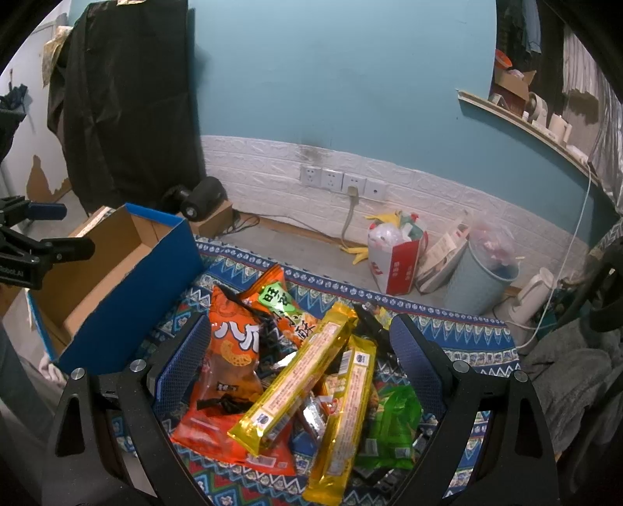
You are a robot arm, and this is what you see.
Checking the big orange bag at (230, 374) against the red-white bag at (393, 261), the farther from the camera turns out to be the red-white bag.
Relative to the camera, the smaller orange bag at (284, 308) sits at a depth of 31.8 cm.
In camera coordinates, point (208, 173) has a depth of 107.9 cm.
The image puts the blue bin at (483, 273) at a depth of 60.3 cm.
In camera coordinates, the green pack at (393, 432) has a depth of 18.8 cm.
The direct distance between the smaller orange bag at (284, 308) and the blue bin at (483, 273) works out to 66.5 cm.
